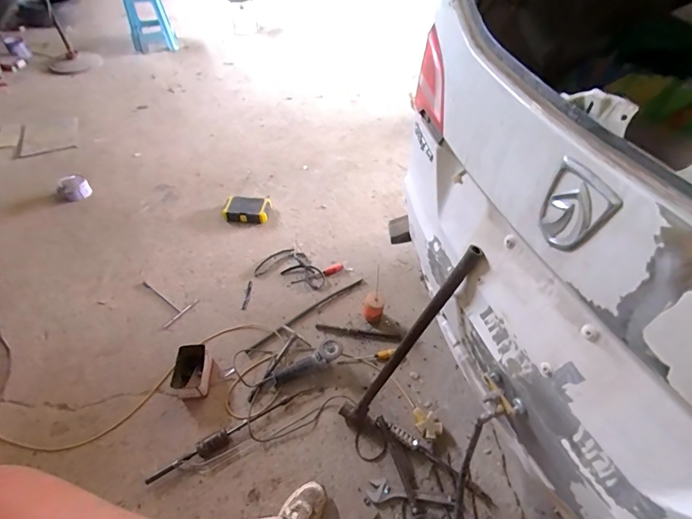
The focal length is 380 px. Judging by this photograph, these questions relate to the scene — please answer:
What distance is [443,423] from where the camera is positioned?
4.604 ft

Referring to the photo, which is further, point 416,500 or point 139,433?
point 139,433

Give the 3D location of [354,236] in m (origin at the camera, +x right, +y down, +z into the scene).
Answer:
(0.048, -0.133, 2.157)

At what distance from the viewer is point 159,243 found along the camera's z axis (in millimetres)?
2051

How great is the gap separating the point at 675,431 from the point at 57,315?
2.158 metres

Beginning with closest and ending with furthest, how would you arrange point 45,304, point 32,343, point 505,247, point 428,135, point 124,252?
1. point 505,247
2. point 428,135
3. point 32,343
4. point 45,304
5. point 124,252

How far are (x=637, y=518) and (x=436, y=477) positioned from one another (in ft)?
2.522

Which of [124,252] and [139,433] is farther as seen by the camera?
[124,252]

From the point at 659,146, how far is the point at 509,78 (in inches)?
21.32

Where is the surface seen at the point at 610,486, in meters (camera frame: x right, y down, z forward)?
(0.437, 0.376, 0.629)

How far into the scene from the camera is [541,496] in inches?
50.46

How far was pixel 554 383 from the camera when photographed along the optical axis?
0.697 metres

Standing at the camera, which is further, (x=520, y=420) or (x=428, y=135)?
(x=428, y=135)

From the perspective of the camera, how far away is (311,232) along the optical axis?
6.857ft

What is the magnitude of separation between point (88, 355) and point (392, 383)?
1278mm

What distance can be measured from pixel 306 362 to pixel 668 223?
124.2 centimetres

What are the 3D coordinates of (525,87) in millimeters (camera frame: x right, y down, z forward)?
(297, -286, 629)

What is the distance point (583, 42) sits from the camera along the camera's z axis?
3.324 ft

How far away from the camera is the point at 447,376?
1.551 m

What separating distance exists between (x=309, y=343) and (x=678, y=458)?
1.221m

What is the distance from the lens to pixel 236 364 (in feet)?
5.013

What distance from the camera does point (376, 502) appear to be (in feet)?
3.975

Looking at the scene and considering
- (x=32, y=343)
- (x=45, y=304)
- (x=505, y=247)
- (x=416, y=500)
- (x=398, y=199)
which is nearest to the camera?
(x=505, y=247)
